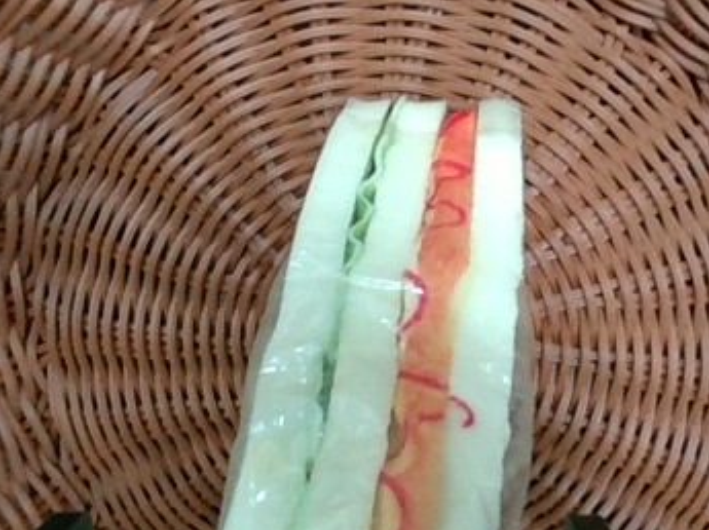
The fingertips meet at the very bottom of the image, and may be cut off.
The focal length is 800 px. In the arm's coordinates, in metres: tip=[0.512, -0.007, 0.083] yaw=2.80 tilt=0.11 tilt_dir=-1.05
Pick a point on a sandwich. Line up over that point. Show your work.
Sandwich: pixel (383, 446)
Where the gripper would land: (334, 526)
Gap right in the image ≈ 0.012 m
Gap up in the image ≈ 0.022 m
Image right, in the arm's axes = (cos(yaw), sin(yaw)) = (cos(2.80), sin(2.80)) = (-0.942, 0.335)
Image up, in the arm's axes = (-sin(yaw), cos(yaw)) = (-0.335, -0.942)
Move = gap right · image right + gap up · image up = 0.012 · (-0.942, 0.335) + 0.022 · (-0.335, -0.942) = (-0.019, -0.017) m
New position = tip + move = (0.512, -0.007) + (-0.019, -0.017) = (0.493, -0.024) m
Distance to move = √((-0.019)² + (-0.017)²) = 0.025 m
Already lined up (within 0.02 m)? 0.025 ≥ 0.02, so no
